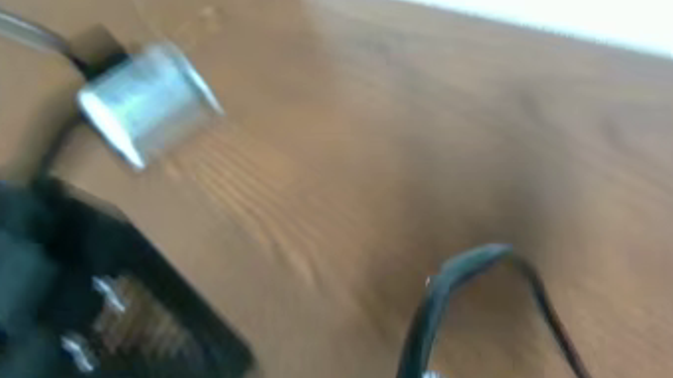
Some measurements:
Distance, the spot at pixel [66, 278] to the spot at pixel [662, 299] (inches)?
13.2
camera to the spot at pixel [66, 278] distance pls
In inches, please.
8.5
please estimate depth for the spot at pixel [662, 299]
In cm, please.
38.1
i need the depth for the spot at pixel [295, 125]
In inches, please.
26.3
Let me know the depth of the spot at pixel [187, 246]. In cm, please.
59.7
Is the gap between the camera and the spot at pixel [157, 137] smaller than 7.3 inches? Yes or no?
no
